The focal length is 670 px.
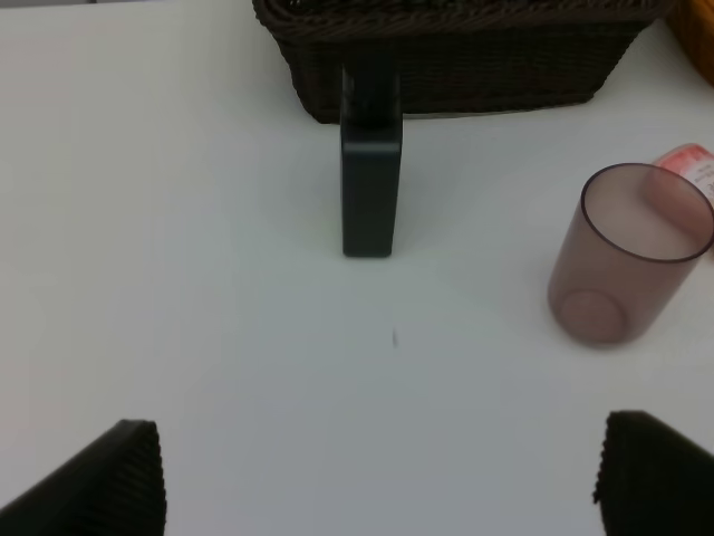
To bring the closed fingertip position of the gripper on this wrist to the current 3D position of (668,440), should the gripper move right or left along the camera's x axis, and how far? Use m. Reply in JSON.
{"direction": "right", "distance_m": 0.043}

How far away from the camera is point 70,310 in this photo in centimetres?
41.9

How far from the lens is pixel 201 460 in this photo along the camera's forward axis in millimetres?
365

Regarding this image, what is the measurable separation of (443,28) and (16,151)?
318mm

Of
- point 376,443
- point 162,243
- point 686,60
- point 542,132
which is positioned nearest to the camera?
point 376,443

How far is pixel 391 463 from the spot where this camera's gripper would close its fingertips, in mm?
254

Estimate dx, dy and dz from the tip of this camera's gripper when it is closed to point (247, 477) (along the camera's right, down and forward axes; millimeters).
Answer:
(-65, 78, 237)

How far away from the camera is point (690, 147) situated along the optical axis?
1.538 feet

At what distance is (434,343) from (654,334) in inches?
5.36

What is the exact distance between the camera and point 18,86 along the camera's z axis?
0.539 metres

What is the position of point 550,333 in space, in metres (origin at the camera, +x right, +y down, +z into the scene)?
(0.115, 0.037, 0.418)

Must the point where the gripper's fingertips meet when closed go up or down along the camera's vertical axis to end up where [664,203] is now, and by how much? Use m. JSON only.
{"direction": "up", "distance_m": 0.067}

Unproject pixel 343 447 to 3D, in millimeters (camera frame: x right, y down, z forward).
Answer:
(-11, 96, 372)

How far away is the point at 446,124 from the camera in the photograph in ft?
1.737

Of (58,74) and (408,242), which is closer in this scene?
(408,242)

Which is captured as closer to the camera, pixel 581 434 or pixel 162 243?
pixel 581 434

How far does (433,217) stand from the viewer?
1.552ft

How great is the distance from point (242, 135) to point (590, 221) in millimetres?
278

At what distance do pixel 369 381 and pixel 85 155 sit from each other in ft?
0.899

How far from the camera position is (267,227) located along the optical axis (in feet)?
1.520

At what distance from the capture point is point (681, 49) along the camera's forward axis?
0.593 meters

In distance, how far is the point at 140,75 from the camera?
0.552 m

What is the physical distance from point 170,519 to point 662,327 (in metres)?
0.307

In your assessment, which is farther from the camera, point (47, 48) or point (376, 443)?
point (47, 48)

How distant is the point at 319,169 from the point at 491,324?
17.3 centimetres

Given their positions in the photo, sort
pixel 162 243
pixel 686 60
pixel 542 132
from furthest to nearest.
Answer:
pixel 686 60 > pixel 542 132 > pixel 162 243

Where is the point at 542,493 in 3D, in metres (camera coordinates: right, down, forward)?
(0.095, 0.116, 0.359)
